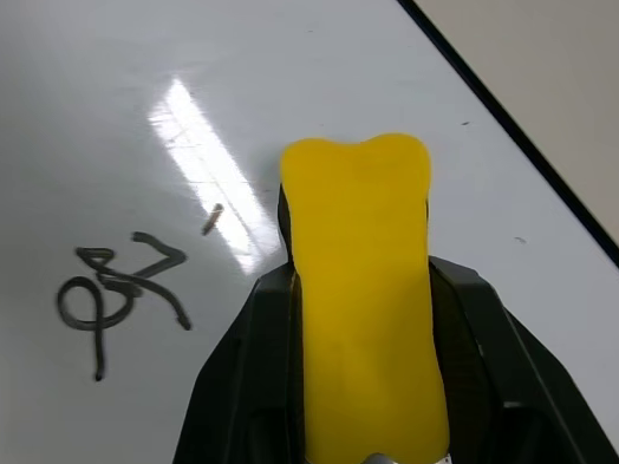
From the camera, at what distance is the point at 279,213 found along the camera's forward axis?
0.356ft

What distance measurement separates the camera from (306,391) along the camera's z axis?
0.078m

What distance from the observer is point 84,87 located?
0.372 ft

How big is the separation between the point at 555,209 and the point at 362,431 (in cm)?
7.8

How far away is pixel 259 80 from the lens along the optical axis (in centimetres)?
11.9

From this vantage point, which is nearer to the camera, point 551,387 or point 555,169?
point 551,387

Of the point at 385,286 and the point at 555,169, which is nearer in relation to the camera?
the point at 385,286

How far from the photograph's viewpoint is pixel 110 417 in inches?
3.74

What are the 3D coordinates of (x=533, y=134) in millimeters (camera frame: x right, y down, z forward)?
(60, -26, 124)

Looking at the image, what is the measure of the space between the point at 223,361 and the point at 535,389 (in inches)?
1.73

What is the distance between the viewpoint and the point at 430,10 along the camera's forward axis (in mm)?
134

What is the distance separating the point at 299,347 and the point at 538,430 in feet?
0.119

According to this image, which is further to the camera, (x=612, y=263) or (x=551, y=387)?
(x=612, y=263)

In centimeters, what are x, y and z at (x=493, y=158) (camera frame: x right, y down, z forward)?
(4.8, -1.9, 12.0)

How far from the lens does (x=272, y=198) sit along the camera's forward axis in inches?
4.42

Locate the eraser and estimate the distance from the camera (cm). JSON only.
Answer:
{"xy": [360, 308], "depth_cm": 8.3}

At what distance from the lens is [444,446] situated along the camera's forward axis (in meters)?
0.077

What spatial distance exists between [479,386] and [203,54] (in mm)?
100
